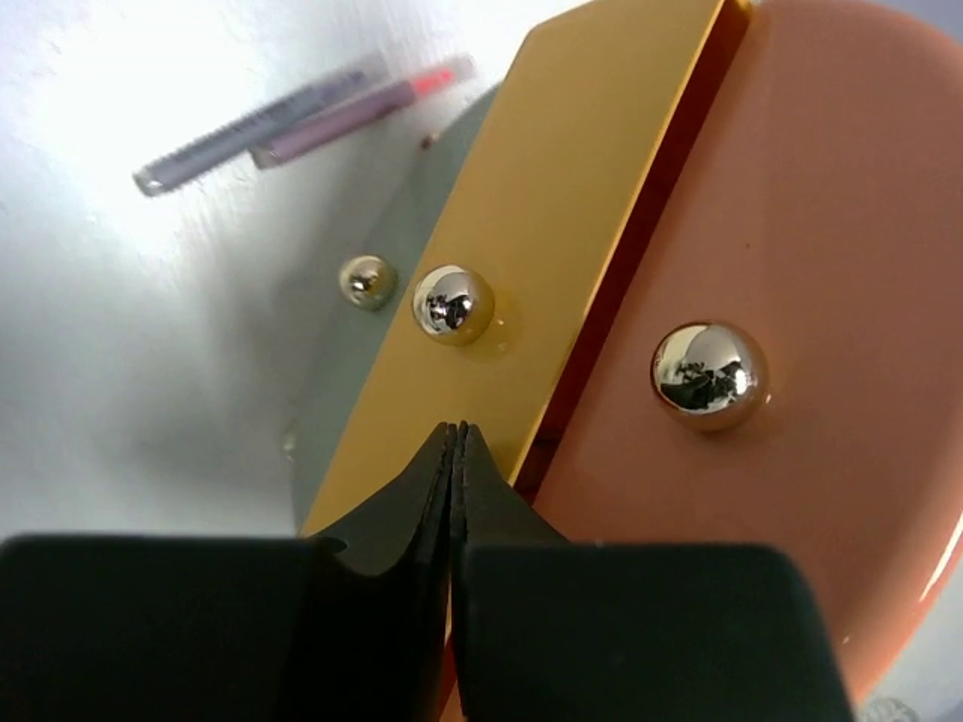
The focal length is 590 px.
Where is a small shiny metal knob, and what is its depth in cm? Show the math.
Location: (710, 375)
Edges: (652, 376), (768, 376)
Span in the image = 768 - 652 = 116 px
True span ~ 2.2 cm
Distance from the camera = focal length * true span / span in the image = 590 * 2.2 / 116 = 11.2 cm
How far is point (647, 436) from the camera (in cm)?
12.7
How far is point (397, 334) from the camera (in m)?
0.195
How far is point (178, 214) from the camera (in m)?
0.240
